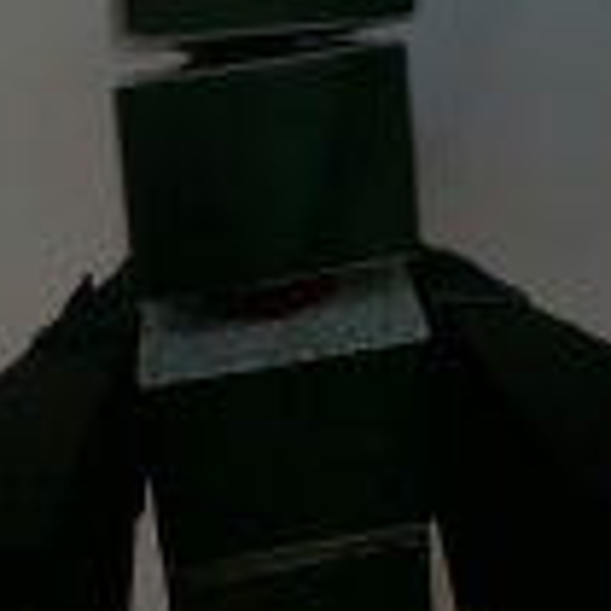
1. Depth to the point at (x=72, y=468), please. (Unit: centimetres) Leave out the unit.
9
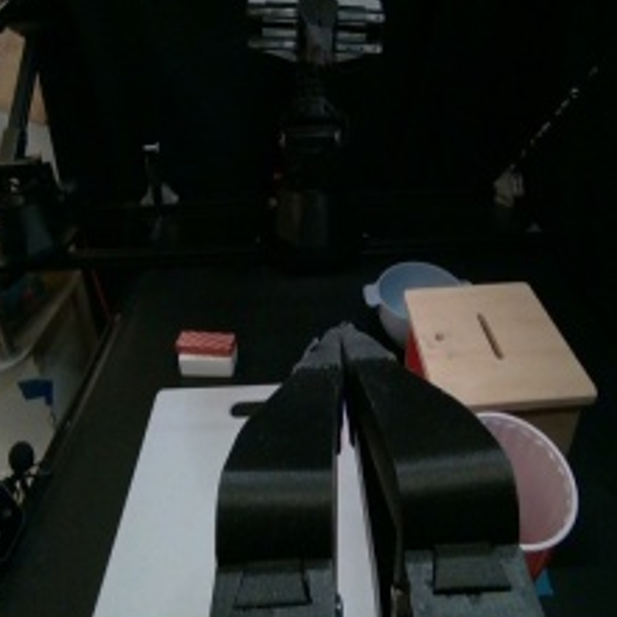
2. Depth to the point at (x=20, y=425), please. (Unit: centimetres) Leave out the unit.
80
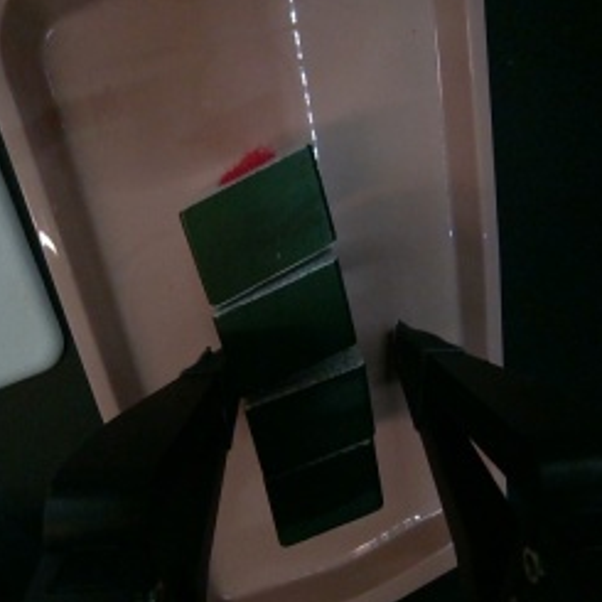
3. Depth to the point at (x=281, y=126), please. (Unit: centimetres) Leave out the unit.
14
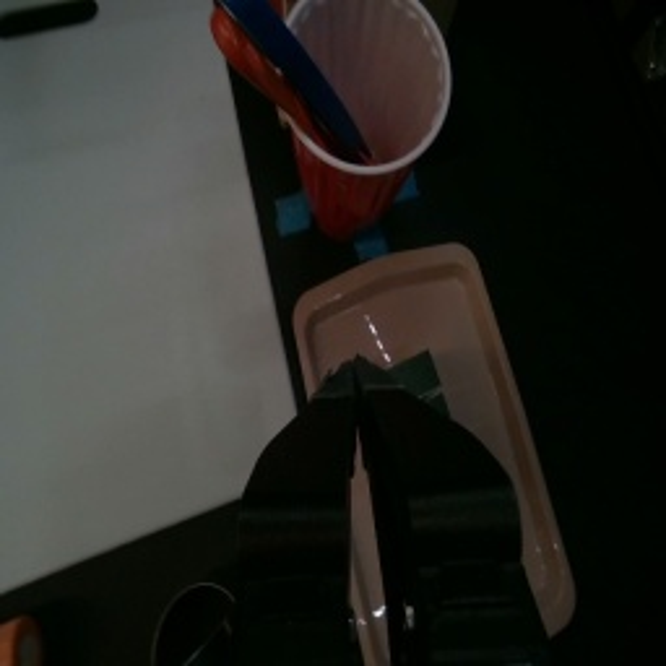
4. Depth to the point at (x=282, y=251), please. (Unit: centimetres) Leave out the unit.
32
